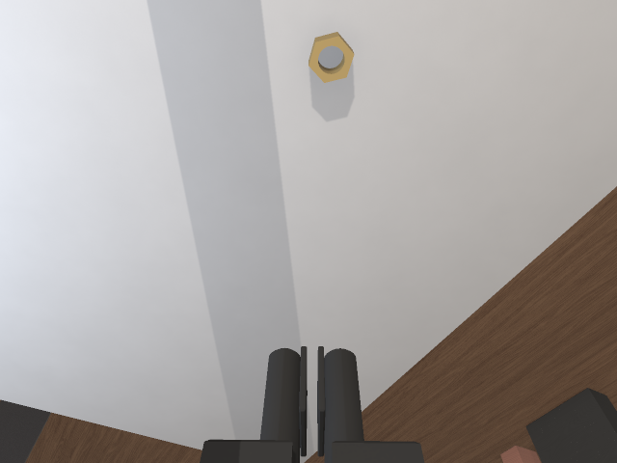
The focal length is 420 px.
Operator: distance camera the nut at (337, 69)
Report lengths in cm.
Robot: 27.2 cm
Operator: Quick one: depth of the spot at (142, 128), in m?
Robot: 0.304 m
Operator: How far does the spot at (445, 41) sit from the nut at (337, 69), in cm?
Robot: 7.3 cm
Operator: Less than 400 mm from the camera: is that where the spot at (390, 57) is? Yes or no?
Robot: yes
